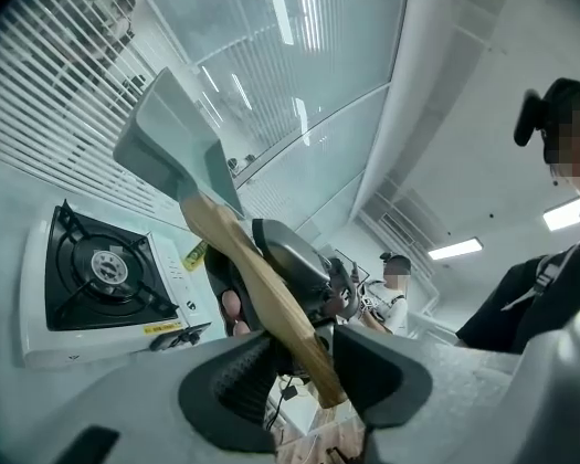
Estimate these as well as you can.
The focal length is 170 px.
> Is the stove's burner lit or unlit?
No flame visible
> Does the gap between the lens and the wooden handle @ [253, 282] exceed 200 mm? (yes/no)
no
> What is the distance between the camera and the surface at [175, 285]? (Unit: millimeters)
313
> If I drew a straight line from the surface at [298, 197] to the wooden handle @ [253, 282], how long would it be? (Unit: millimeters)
1271
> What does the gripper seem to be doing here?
It seems to be holding a spatula-like tool by its wooden handle, near a portable stove.
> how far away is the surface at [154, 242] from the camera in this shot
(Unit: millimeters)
344
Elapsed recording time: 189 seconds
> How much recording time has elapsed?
The elapsed recording time is 189 seconds.
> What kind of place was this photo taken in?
It was taken indoors in a bright room with glass partitions, slatted blinds and ceiling lights.
